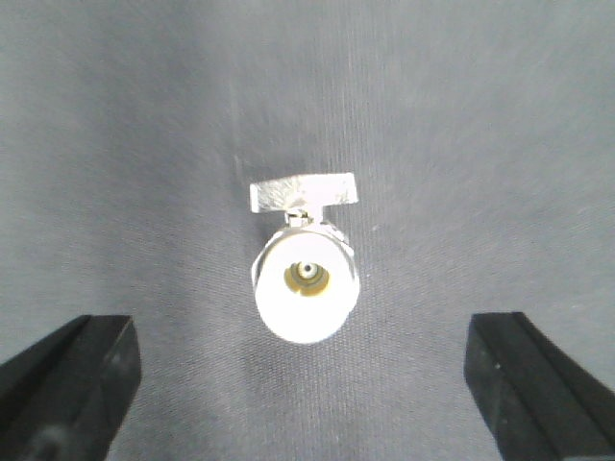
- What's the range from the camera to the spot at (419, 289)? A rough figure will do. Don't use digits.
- Twenty-five centimetres.
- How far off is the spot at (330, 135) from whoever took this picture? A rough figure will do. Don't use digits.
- Twenty-four centimetres.
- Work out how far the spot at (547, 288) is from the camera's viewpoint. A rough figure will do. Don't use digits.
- Twenty-four centimetres.
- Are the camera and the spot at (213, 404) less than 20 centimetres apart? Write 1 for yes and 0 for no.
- 0
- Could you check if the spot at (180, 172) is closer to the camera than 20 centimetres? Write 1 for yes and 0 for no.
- 0
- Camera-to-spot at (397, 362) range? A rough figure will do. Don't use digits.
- Twenty-five centimetres.
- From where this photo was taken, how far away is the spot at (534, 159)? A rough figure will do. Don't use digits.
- Twenty-four centimetres.
